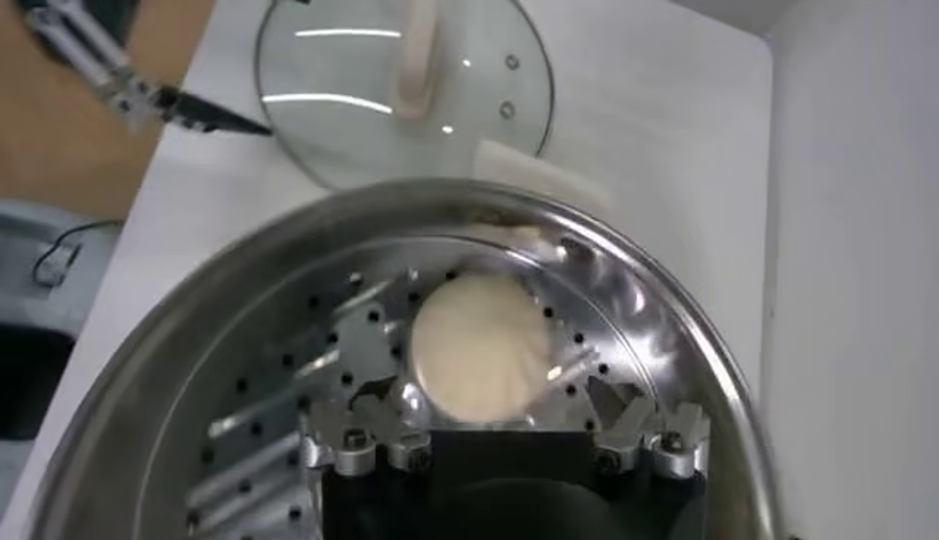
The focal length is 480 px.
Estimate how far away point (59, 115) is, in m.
1.087
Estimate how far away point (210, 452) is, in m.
0.234
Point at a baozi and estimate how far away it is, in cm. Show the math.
Position in the image: (477, 351)
Opposite edges: (408, 346), (553, 346)
Size in pixels = 553 − 408 = 145 px
Actual size ≈ 7.5 cm
Distance from the camera = focal length × actual size ÷ size in pixels = 480 × 7.5 ÷ 145 = 24.8 cm
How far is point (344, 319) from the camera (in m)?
0.262
